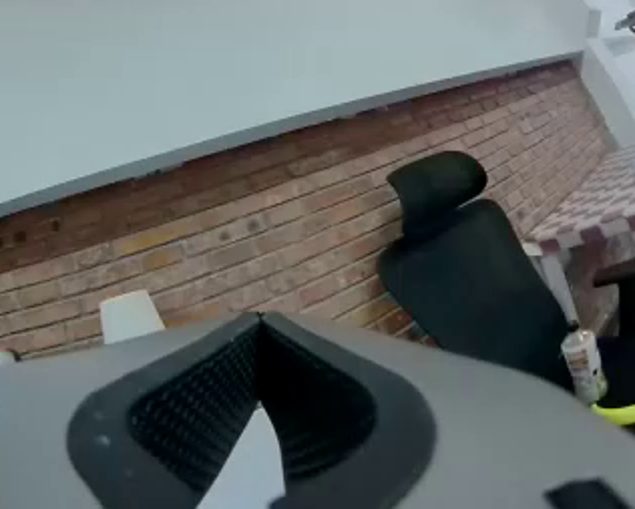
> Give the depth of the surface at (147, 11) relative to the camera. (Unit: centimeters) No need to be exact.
roughly 65 cm
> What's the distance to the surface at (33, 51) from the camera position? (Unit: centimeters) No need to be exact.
roughly 51 cm
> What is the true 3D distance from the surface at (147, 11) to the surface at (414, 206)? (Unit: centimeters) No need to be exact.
roughly 101 cm
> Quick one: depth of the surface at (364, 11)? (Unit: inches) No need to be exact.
roughly 35 in
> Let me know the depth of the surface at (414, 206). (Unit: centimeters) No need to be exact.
roughly 79 cm
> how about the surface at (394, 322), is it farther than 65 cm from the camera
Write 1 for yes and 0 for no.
1
